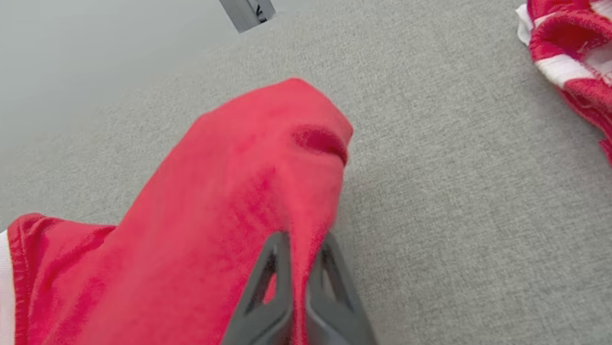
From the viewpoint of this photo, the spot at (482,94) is 221 mm away.
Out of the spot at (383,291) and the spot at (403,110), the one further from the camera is the spot at (403,110).
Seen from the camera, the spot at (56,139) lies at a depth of 409 mm.
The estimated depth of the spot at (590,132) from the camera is 185 mm.
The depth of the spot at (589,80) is 174 mm.
